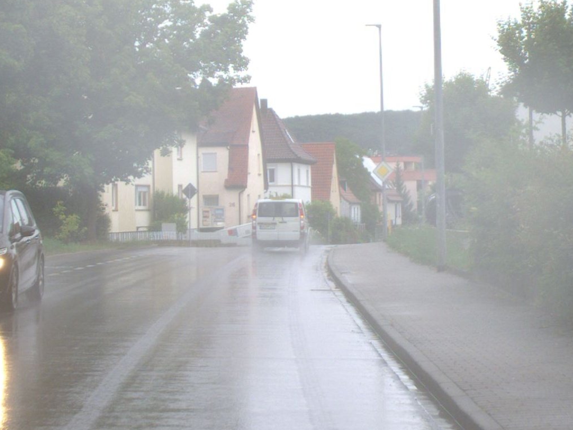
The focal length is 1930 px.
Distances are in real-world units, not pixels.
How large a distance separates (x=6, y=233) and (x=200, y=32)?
42.5 m

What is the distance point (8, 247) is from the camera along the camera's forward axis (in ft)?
83.7

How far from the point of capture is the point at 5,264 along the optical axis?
2542 centimetres

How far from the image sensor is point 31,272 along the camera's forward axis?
25670 mm

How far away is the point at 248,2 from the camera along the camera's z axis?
69.9 m

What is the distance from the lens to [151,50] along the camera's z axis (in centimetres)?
6995

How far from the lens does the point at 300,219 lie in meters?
64.4

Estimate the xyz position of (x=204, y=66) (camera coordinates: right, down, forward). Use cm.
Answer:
(-282, -507, 6618)

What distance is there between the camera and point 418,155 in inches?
2867

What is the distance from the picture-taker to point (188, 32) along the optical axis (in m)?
68.8

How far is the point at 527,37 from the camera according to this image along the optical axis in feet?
131

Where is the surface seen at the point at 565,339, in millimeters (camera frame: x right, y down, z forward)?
(2664, 1179, 18438)

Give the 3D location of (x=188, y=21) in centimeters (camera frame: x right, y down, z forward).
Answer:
(-367, -722, 7228)
